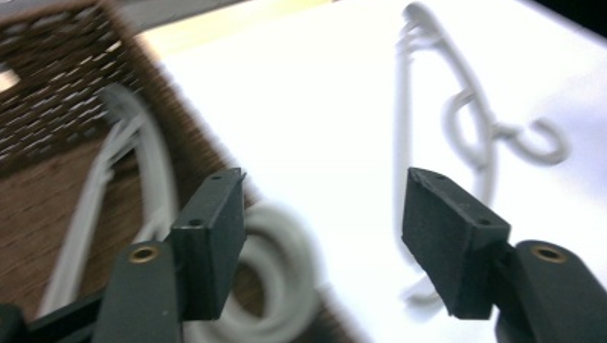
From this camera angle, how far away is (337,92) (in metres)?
0.389

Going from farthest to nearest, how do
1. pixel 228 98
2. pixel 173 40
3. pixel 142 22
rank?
pixel 142 22 → pixel 173 40 → pixel 228 98

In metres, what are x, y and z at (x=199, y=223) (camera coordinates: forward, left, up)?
(0.074, 0.024, -0.012)

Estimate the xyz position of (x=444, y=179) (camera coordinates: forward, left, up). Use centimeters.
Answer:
(9.4, -4.0, -0.2)

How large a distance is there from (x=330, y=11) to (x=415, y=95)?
19.7cm

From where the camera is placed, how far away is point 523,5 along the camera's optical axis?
1.810 ft

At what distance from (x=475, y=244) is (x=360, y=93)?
0.339m

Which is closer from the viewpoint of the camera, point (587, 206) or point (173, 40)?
point (587, 206)

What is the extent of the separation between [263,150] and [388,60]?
8.79 inches

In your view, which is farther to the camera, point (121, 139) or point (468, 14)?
point (468, 14)

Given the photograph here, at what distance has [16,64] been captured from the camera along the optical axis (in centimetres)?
25.1

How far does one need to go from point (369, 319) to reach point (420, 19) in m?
0.442

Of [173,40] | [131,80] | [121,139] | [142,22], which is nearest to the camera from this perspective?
[121,139]

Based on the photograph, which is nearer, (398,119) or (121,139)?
(121,139)

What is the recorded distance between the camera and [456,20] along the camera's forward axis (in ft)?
1.659

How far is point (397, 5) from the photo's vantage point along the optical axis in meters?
0.517

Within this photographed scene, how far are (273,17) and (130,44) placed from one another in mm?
307

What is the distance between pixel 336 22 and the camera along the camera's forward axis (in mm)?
472

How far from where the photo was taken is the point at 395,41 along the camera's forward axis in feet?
1.504

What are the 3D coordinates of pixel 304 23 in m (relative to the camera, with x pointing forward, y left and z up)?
(0.463, -0.001, 0.209)

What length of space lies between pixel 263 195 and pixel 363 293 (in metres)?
0.118

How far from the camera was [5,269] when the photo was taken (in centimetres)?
24.4

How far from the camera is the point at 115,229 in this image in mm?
267
